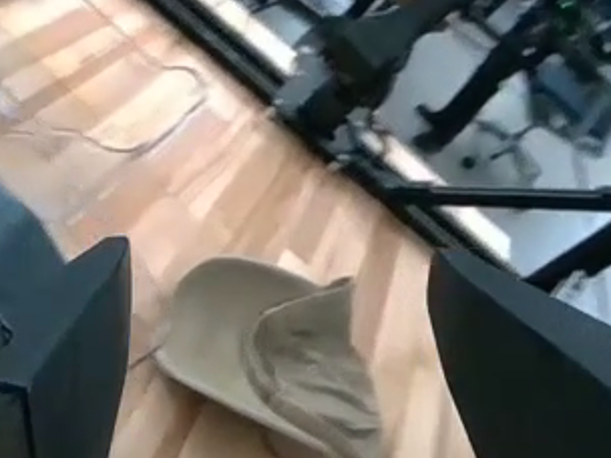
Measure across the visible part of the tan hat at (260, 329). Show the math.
Physical span ≈ 22.0 cm
Opposite edges: (189, 271), (381, 427)
Span in the image = √((381 − 189)² + (427 − 271)²) = 247 px
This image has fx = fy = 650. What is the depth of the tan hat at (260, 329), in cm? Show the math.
Depth = focal length × physical span / span in the image = 650 × 22.0 / 247 = 57.9 cm
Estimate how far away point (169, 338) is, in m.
0.519
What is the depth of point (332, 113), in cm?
83.9
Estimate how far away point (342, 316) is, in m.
0.611
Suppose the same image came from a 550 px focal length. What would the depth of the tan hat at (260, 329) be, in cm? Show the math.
Depth = focal length × physical span / span in the image = 550 × 22.0 / 247 = 49.0 cm
